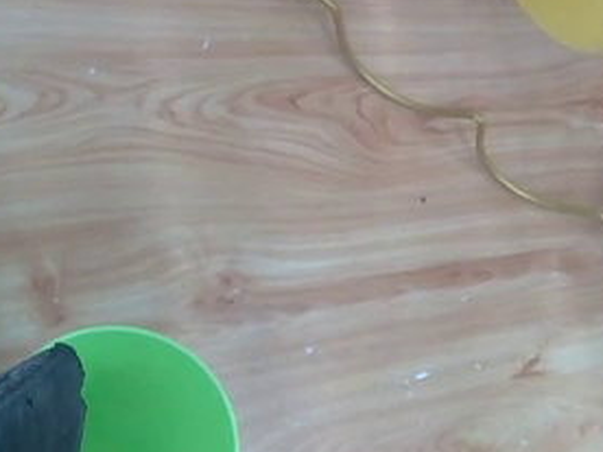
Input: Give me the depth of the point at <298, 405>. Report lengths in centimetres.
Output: The camera sees the point at <298, 405> at a depth of 50.2 centimetres.
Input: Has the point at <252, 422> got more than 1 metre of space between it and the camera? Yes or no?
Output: no
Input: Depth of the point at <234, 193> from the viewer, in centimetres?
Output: Along the camera's viewing axis, the point at <234, 193> is 51.0 centimetres out.
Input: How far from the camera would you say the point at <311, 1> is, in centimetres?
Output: In this image, the depth of the point at <311, 1> is roughly 55.0 centimetres.
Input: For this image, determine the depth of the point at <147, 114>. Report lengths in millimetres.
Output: The point at <147, 114> is at a depth of 499 millimetres.
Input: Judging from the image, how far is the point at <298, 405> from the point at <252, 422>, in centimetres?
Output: From the point at <298, 405> to the point at <252, 422> it is 2.7 centimetres.
